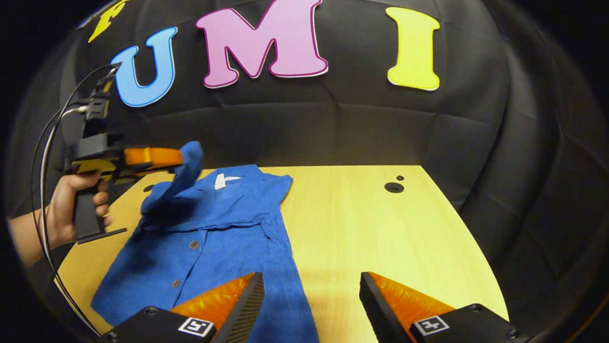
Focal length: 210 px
The real-world distance between the yellow table at 396,236 and the blue button-up shirt at 203,243 is approximately 41.6 centimetres.
The depth of the blue button-up shirt at 203,243 is 38.2 centimetres.
Seen from the camera, the yellow table at 396,236 lies at a depth of 38.4 centimetres.
The distance between the lens and the point at 194,92 is 56.1 centimetres.
Taking the point at 220,265 as the reference, the point at 404,199 is farther away by 16.8 centimetres.
The estimated depth of the point at 235,327 from the camera is 6.9 centimetres.
